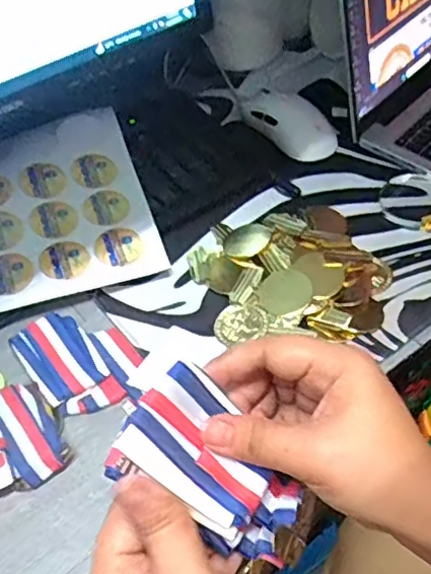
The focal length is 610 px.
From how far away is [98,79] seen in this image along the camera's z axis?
59.6 cm

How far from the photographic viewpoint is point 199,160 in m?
0.611

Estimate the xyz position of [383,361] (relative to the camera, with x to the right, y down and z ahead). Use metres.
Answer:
(0.133, 0.059, 0.469)

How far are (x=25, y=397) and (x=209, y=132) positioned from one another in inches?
13.06

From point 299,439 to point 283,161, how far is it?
0.415 metres

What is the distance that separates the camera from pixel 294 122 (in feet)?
2.090

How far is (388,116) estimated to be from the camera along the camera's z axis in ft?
2.500

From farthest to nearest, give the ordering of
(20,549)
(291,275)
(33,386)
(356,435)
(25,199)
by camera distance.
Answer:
1. (25,199)
2. (291,275)
3. (33,386)
4. (20,549)
5. (356,435)

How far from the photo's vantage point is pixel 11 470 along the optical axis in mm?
416

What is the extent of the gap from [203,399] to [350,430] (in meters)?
0.069

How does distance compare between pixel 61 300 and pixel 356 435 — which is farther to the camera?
pixel 61 300

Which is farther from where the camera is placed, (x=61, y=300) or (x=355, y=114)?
(x=355, y=114)

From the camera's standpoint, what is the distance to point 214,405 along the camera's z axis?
28.4 centimetres

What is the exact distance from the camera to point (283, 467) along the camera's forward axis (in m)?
0.263

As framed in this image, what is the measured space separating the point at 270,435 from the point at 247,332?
0.223 m

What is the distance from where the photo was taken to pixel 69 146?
1.997 feet

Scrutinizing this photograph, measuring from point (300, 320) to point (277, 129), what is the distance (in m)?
0.244

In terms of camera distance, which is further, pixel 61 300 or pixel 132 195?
pixel 132 195

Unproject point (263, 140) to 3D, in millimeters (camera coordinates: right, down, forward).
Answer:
(50, -151, 649)

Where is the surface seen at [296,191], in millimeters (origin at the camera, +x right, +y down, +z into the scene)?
(79, -92, 598)

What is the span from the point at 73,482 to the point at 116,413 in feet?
0.190

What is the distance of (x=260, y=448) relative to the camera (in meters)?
0.268

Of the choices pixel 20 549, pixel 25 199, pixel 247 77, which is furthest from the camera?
pixel 247 77
